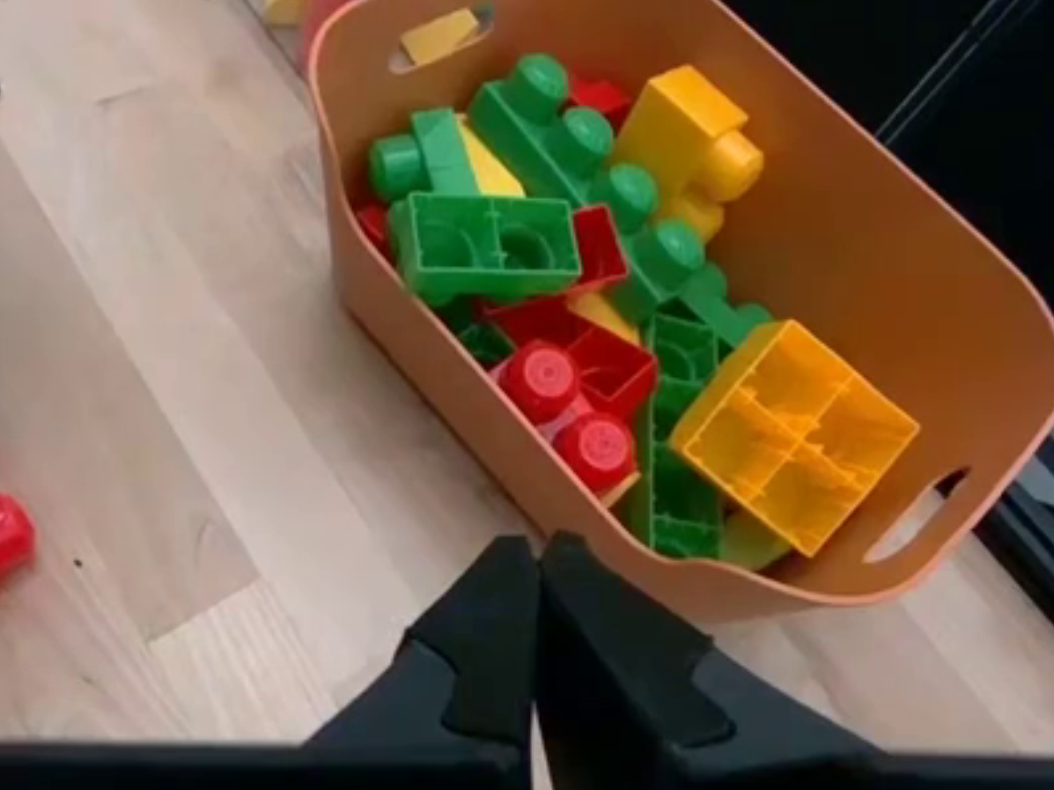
Vertical direction in the photo, the big yellow block at column 788, row 434 to the orange tub at column 841, row 244: up.
For the big yellow block at column 788, row 434 to be centred across the width of the image, it must move to the left.
